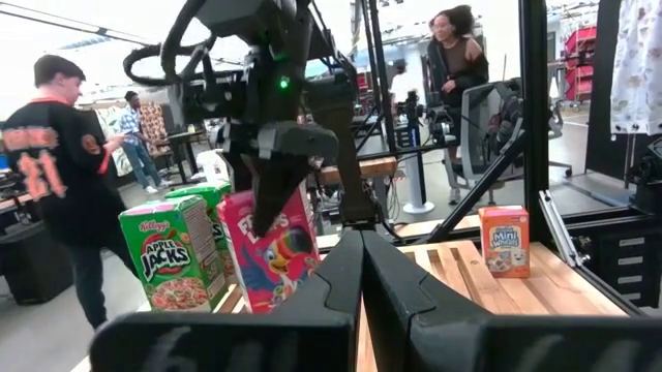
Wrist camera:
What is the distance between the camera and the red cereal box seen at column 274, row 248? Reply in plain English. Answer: The camera sees the red cereal box seen at column 274, row 248 at a depth of 0.316 meters.
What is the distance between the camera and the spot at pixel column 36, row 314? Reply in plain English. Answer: The camera sees the spot at pixel column 36, row 314 at a depth of 2.509 meters.
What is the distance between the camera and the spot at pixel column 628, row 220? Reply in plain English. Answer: The camera sees the spot at pixel column 628, row 220 at a depth of 0.667 meters.
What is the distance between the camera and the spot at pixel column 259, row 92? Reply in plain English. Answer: The camera sees the spot at pixel column 259, row 92 at a depth of 0.284 meters.
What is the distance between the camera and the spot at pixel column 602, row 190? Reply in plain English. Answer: The camera sees the spot at pixel column 602, row 190 at a depth of 2.846 meters.
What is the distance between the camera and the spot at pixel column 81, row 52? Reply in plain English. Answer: The camera sees the spot at pixel column 81, row 52 at a depth of 4.208 meters.
